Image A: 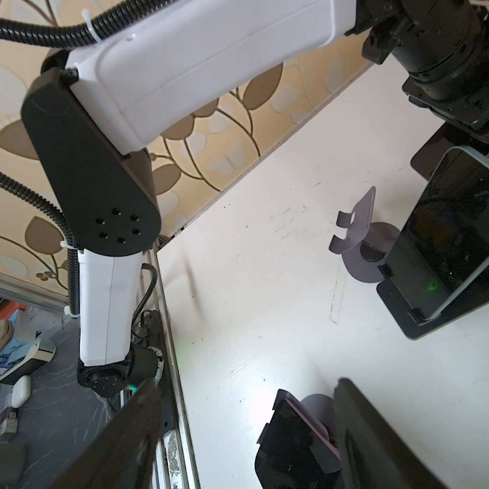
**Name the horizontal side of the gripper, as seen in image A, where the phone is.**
right

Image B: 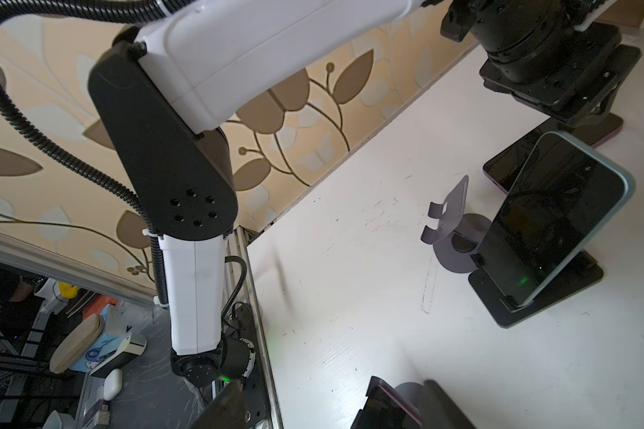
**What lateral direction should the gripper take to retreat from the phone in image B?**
left

